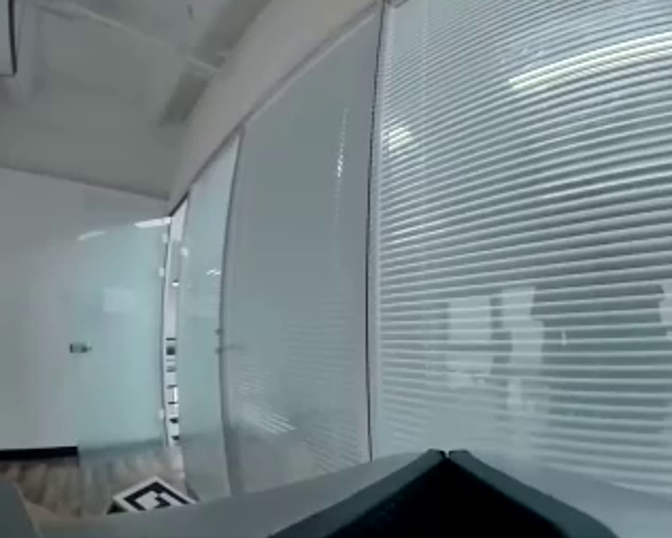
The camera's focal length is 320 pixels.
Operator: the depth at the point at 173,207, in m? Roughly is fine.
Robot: 2.92 m
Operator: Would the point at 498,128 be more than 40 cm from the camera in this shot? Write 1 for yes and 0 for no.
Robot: 1
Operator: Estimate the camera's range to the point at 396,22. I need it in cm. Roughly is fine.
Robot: 86 cm
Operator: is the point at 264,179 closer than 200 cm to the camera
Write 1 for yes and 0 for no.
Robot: 1
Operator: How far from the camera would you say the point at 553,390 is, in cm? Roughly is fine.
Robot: 41 cm
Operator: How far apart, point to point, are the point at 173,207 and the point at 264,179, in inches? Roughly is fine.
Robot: 76 in
